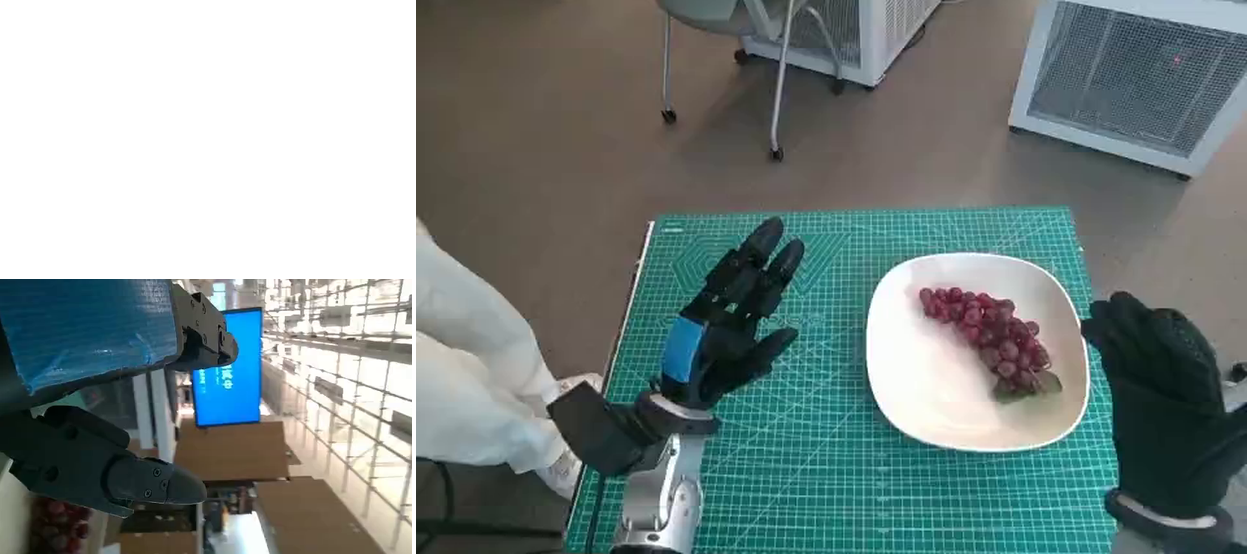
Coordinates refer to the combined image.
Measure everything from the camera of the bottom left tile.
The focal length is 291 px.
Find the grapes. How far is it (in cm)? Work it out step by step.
Pixel: (58, 533)
Endpoints: (28, 539), (82, 552)
Size in the image = √((82 - 28)² + (552 - 539)²) = 56 px
Real size ≈ 6.3 cm
Depth = focal length · real size / size in the image = 291 · 6.3 / 56 = 32.7 cm
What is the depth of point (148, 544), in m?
2.694
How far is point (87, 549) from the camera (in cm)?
40.2
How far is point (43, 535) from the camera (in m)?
0.335
